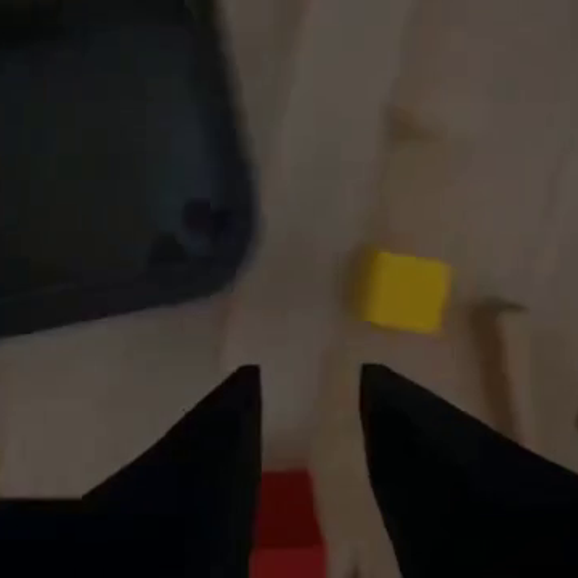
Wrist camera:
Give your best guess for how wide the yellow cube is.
3.5cm
